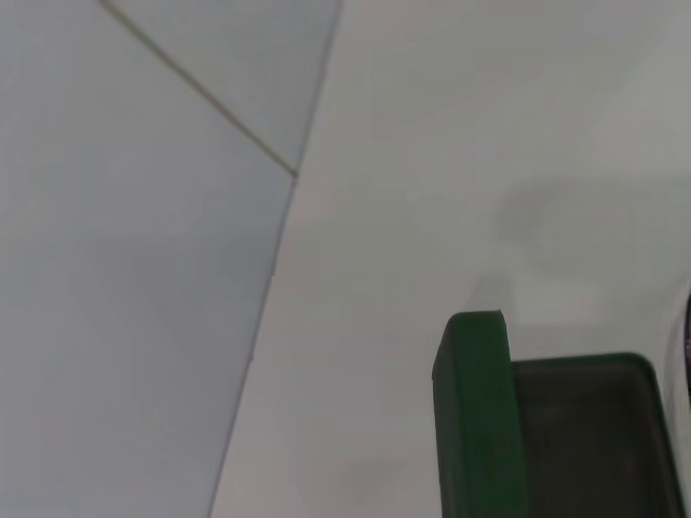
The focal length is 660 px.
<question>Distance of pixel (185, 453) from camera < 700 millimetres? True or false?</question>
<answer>True</answer>
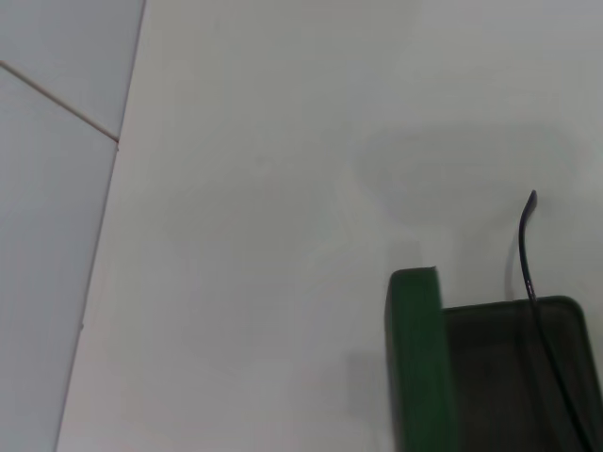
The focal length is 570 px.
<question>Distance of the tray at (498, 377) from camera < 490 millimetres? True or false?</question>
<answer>True</answer>
